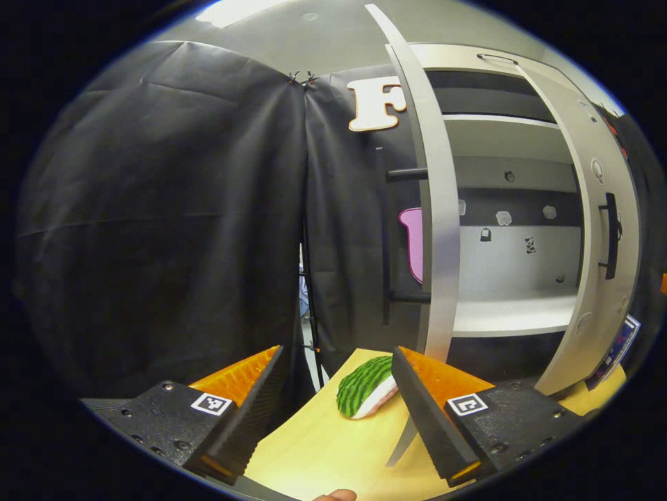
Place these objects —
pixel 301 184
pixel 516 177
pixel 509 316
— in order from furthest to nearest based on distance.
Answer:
pixel 301 184, pixel 516 177, pixel 509 316

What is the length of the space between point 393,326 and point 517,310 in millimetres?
477

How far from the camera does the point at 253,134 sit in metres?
0.54

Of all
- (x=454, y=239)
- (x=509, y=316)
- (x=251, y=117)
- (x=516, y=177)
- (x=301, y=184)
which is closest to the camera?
(x=454, y=239)

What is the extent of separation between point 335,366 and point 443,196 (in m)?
0.97

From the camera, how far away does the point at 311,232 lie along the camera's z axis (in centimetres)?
74.2

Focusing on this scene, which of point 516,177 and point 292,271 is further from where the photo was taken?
point 292,271

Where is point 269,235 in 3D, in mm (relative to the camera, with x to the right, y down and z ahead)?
(-182, -49, 617)

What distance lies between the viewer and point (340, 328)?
81.0 centimetres

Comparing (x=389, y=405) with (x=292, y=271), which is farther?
(x=292, y=271)

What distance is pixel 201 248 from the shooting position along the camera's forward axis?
17.62 inches

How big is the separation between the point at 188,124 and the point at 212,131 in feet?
0.25

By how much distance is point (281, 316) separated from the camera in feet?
2.17

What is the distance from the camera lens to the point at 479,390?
68 mm

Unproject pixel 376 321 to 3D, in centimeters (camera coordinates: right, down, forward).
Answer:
(16.0, 30.2, 77.8)

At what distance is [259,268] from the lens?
58.7 cm

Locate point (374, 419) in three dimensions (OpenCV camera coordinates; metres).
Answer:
(0.105, 0.526, 0.433)

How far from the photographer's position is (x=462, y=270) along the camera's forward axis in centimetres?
54.4

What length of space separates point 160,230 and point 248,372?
433 mm

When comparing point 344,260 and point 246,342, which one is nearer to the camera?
point 246,342

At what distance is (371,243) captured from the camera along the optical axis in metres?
0.73

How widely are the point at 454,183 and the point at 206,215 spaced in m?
0.51

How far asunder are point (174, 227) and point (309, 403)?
2.131ft
